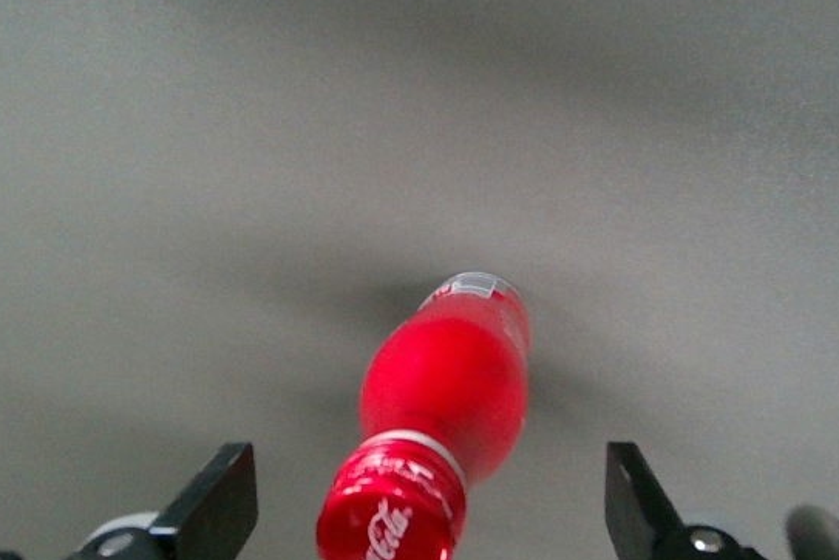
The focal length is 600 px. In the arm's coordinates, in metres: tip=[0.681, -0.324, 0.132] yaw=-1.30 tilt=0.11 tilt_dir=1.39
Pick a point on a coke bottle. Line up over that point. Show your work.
Coke bottle: at (441, 433)
Going straight down, the gripper lands at: (423, 453)
Error right in the image ≈ 0.008 m
Error up in the image ≈ 0.012 m
Image right, in the arm's axes = (cos(yaw), sin(yaw)) = (cos(-1.30), sin(-1.30)) = (0.267, -0.964)
Image up, in the arm's axes = (-sin(yaw), cos(yaw)) = (0.964, 0.267)
Move = error right · image right + error up · image up = 0.008 · (0.267, -0.964) + 0.012 · (0.964, 0.267) = (0.014, -0.005) m
Target = tip + move = (0.681, -0.324) + (0.014, -0.005) = (0.695, -0.329) m
Distance to move = √(0.014² + (-0.005)²) = 0.015 m
Lined up before the move (within 0.02 m)? 0.015 < 0.02, so yes
